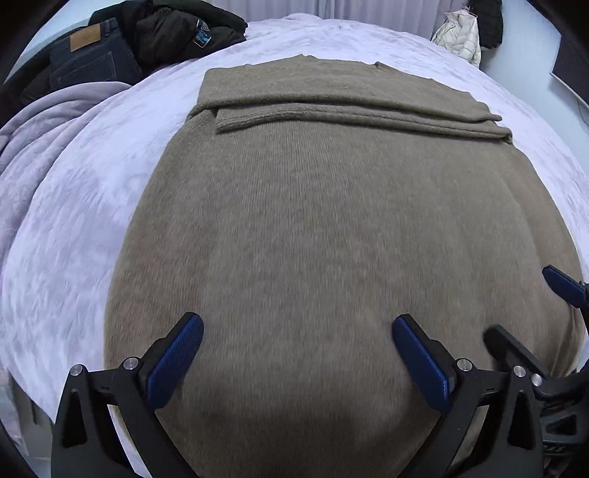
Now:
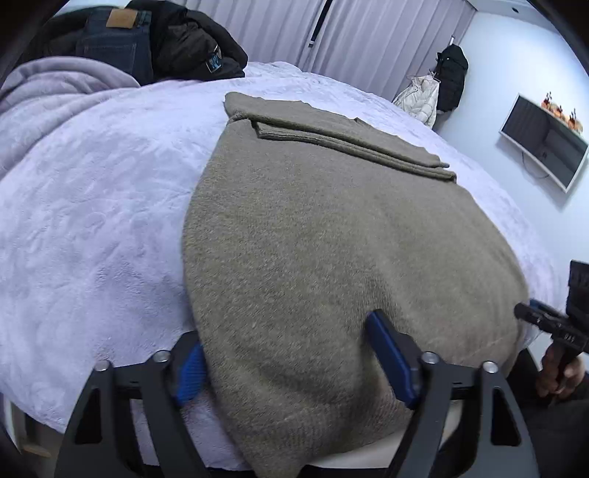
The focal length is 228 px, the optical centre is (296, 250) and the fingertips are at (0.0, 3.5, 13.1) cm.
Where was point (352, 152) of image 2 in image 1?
[353, 121]
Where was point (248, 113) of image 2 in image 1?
[206, 102]
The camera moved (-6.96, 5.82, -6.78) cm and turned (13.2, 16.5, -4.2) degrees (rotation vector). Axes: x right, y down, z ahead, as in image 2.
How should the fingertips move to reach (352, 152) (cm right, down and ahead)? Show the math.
Match in image 1: (353, 121)
Lens distortion: large, but it has little effect on this depth
With the camera's turn undone = (353, 121) rotated by (-13.2, -16.5, 4.2) degrees = (290, 188)
Shift in x = 290 - 352 = -62 px
Pixels from centre = 290 - 296 = -6 px
Depth = (focal length · move right - pixels from centre · move ahead) / shift = (228 · (-6.96) - (-6) · (-6.78)) / (-62) = (-1586.88 - 40.68) / (-62) = -1627.56 / (-62) = 26.3 cm
Right of the camera ≈ 7.1 cm
Down from the camera ≈ -12.4 cm
Offset = (right, down, depth) - fingertips = (7.1, -12.4, 26.3) - (0.0, 3.5, 13.1) = (7.1, -15.9, 13.2) cm
Between the fingers? no
